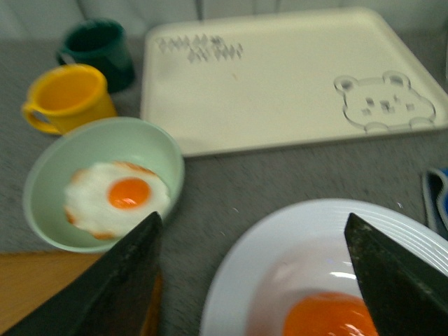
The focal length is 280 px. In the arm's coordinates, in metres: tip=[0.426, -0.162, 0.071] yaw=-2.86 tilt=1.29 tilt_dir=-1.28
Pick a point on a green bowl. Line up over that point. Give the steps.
Green bowl: pixel (133, 140)
Where the gripper would land: (238, 328)
Gap right in the picture ≈ -0.106 m
Gap up in the picture ≈ 0.167 m
Picture right, in the arm's axes = (cos(yaw), sin(yaw)) = (cos(-2.86), sin(-2.86)) = (-0.961, -0.278)
Picture up, in the arm's axes = (-sin(yaw), cos(yaw)) = (0.278, -0.961)
Move = gap right × picture right + gap up × picture up = -0.106 × (-0.961, -0.278) + 0.167 × (0.278, -0.961) = (0.148, -0.131) m
New position = tip + move = (0.426, -0.162) + (0.148, -0.131) = (0.574, -0.293) m
Distance to move = √(0.148² + (-0.131)²) = 0.198 m
Already lined up (within 0.02 m)? 0.198 ≥ 0.02, so no
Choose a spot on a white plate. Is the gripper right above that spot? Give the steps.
White plate: pixel (291, 255)
Where the gripper would land: (238, 328)
Gap right in the picture ≈ 0.046 m
Gap up in the picture ≈ 0.054 m
Picture right, in the arm's axes = (cos(yaw), sin(yaw)) = (cos(-2.86), sin(-2.86)) = (-0.961, -0.278)
Picture up, in the arm's axes = (-sin(yaw), cos(yaw)) = (0.278, -0.961)
Move = gap right × picture right + gap up × picture up = 0.046 × (-0.961, -0.278) + 0.054 × (0.278, -0.961) = (-0.029, -0.065) m
New position = tip + move = (0.426, -0.162) + (-0.029, -0.065) = (0.397, -0.227) m
Distance to move = √((-0.029)² + (-0.065)²) = 0.071 m
Lined up (within 0.02 m)? 0.071 ≥ 0.02, so no
